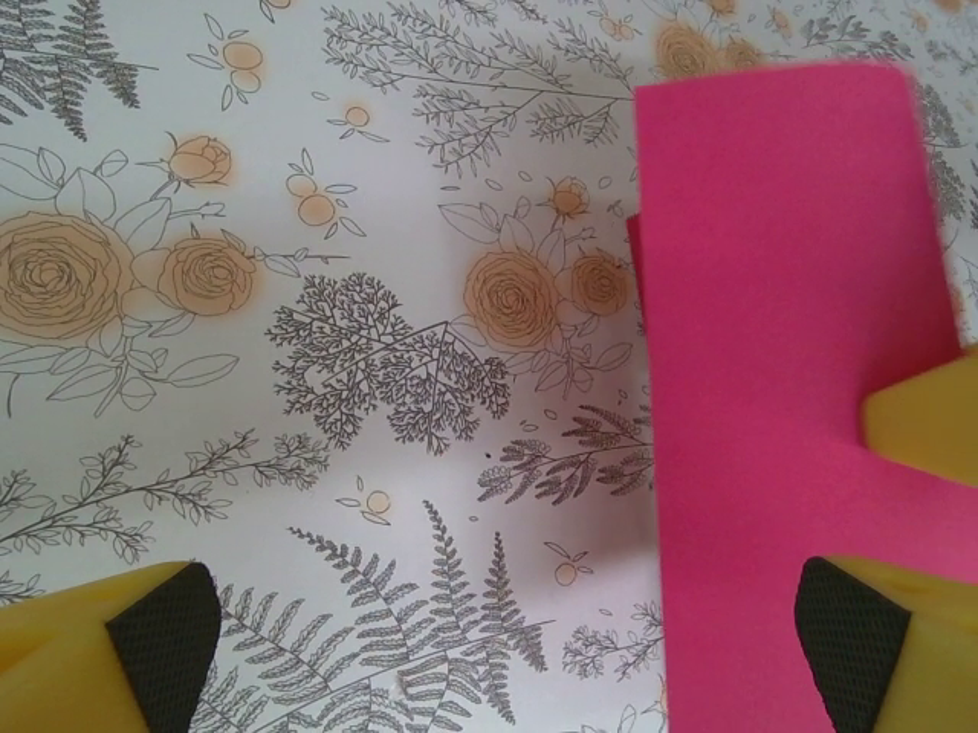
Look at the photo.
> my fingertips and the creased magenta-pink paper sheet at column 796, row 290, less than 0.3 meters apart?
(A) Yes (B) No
A
